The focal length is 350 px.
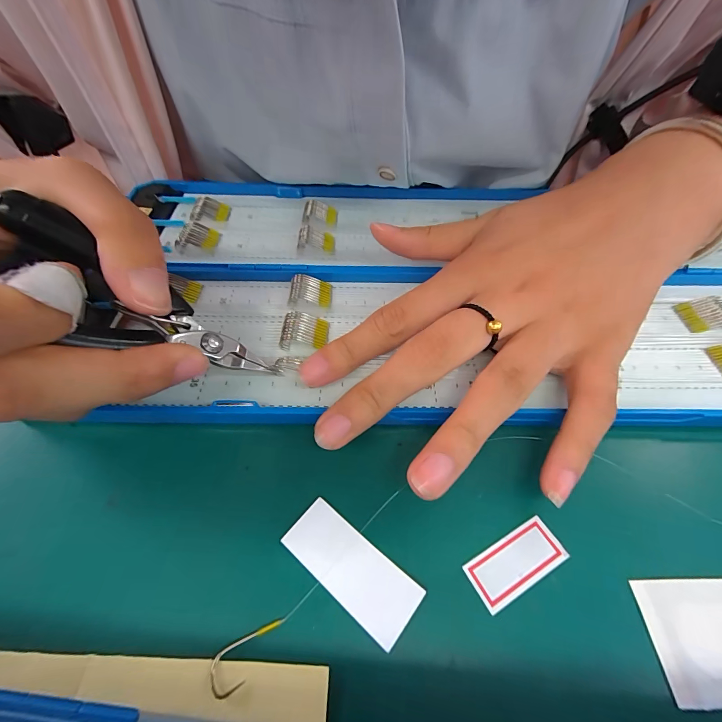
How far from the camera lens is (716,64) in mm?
153

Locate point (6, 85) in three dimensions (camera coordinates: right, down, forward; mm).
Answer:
(-238, -185, 237)

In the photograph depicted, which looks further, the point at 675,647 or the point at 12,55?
the point at 12,55

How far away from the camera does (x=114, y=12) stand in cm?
17.3

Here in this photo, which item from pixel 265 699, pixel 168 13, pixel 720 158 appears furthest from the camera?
pixel 168 13

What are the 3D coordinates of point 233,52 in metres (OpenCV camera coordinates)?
(-0.064, -0.156, 0.178)

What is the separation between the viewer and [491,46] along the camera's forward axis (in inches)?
6.89

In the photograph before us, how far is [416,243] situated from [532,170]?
0.125 meters

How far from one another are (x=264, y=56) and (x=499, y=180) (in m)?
0.163

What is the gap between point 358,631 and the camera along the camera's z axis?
10.6 centimetres

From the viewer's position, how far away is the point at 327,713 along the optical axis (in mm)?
94

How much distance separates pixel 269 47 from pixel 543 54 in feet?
0.470

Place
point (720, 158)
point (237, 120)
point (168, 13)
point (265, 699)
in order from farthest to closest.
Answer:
point (237, 120) > point (168, 13) > point (720, 158) > point (265, 699)

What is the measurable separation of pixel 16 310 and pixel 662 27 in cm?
33.7

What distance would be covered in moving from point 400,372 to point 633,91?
293 mm

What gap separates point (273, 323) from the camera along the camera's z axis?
17.7 centimetres

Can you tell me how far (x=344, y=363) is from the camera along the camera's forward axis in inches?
5.86

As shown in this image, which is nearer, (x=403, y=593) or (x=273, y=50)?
(x=403, y=593)

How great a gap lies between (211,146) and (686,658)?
32.9cm

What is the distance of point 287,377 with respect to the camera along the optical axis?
0.156 m

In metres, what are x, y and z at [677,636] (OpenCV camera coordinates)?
(0.094, 0.082, 0.105)

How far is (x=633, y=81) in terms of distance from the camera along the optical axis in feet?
0.786

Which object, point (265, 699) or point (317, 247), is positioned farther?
point (317, 247)
